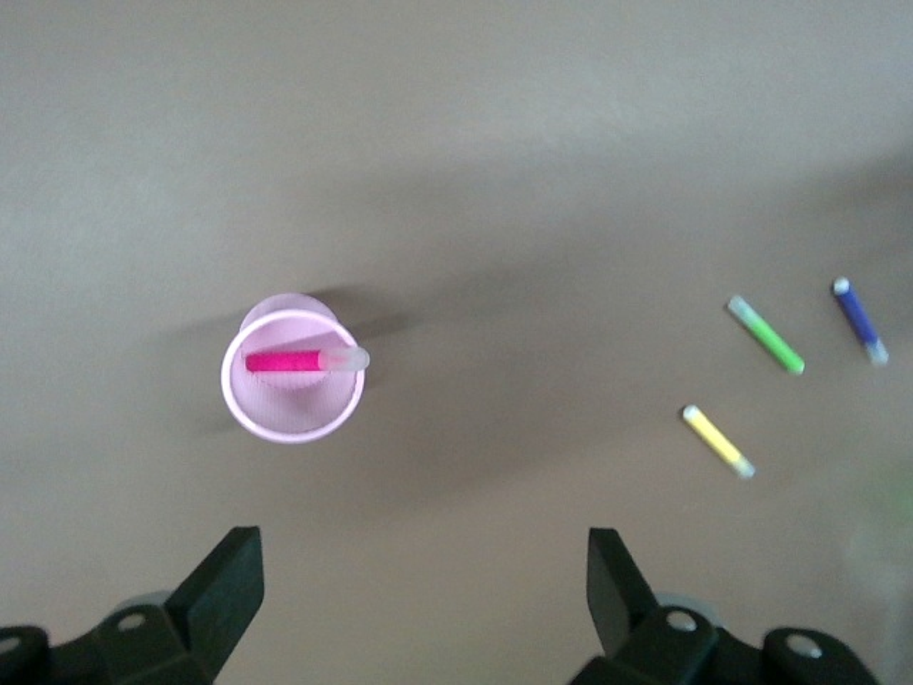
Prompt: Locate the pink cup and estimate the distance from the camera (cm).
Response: (x=296, y=401), 42.9 cm

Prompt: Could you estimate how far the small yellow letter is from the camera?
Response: I don't see any small yellow letter in this image.

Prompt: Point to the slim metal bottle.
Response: The camera can't see the slim metal bottle from here.

